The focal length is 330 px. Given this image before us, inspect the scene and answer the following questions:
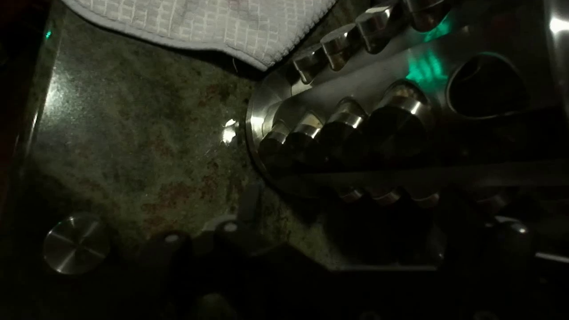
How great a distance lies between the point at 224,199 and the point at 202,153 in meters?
0.065

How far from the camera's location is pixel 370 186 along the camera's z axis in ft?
1.186

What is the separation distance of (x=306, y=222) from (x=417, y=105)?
0.954 ft

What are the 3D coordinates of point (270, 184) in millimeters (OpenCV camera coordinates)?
(-22, 31, 447)

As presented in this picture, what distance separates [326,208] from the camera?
495 mm

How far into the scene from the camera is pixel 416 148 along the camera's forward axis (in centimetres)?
23.2

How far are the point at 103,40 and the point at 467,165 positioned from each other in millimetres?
375

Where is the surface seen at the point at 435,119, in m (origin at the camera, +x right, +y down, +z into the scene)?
(0.103, -0.029, 0.226)

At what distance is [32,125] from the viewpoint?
0.317 m

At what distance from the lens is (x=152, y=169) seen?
1.214ft

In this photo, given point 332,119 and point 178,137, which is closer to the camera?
point 332,119

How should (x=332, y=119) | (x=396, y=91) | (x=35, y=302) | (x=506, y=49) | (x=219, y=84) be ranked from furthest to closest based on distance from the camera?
1. (x=219, y=84)
2. (x=35, y=302)
3. (x=332, y=119)
4. (x=396, y=91)
5. (x=506, y=49)

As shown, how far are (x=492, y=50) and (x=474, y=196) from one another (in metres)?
0.138

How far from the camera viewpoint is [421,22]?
0.899 ft

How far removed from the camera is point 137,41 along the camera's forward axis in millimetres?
371

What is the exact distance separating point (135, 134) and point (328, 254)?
31.3 centimetres

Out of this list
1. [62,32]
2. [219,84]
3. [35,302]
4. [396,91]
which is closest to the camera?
[396,91]

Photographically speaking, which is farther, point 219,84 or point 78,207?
point 219,84

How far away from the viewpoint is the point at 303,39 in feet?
1.645

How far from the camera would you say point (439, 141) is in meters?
0.233

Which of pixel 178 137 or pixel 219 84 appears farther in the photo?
pixel 219 84

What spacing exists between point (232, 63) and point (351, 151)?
0.760 feet

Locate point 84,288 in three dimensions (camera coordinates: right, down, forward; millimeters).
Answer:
(-204, 128, 329)
